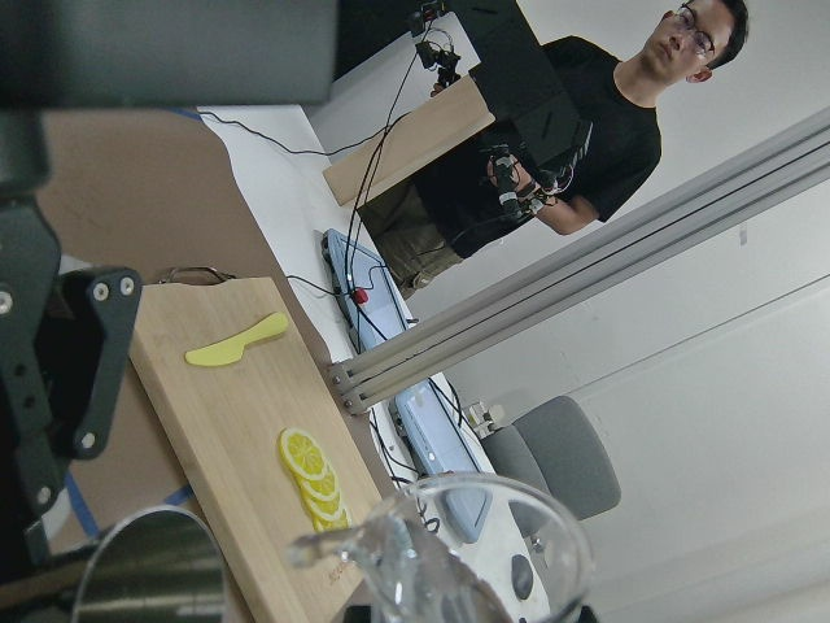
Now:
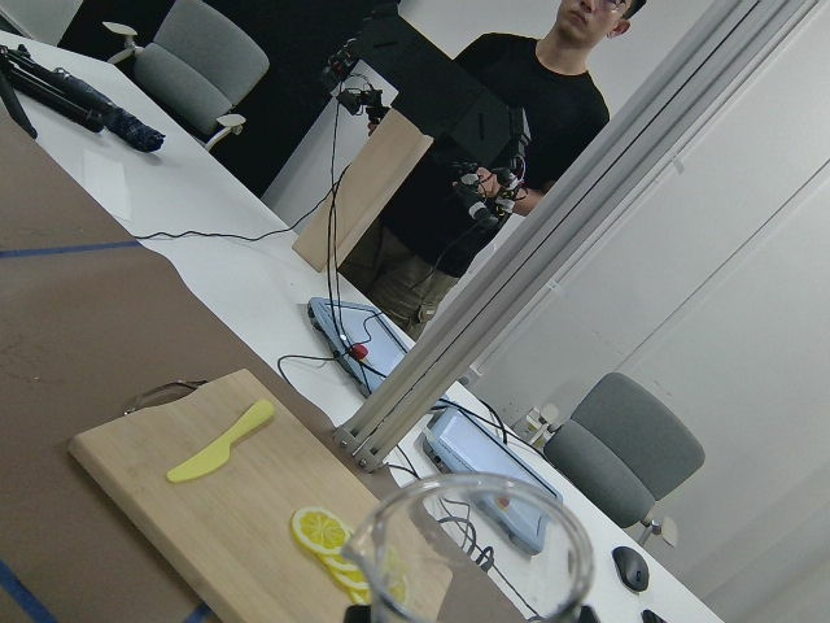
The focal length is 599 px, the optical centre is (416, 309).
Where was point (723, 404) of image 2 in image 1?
[651, 458]
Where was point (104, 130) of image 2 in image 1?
out of view
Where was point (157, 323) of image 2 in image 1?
[201, 204]
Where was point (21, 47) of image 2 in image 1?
out of view
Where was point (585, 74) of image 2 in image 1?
[652, 110]
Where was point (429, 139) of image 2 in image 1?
[492, 118]
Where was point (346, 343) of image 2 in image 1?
[351, 284]
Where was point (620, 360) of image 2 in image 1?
[575, 386]
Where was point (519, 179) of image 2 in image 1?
[561, 189]
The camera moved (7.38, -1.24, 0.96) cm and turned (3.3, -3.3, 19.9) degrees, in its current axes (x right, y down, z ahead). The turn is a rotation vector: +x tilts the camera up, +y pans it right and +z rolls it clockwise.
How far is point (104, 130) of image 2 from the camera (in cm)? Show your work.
Same point in image 1: out of view, so can't triangulate
Estimated depth ≈ 123.6 cm
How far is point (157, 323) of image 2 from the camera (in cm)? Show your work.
Same point in image 1: (201, 204)
Lens distortion: small
Without the rotation = (201, 204) rotated by (-3.3, 3.3, -19.9) degrees = (223, 312)
Disparity in x = 223 - 157 = 66 px
Pixels from centre = 223 - 416 = -193 px
Depth = (focal length × move right - pixels from centre × move ahead) / disparity = (599 × 7.38 - (-193) × 0.96) / 66 = (4420.62 - (-185.28)) / 66 = 4605.9 / 66 = 69.8 cm
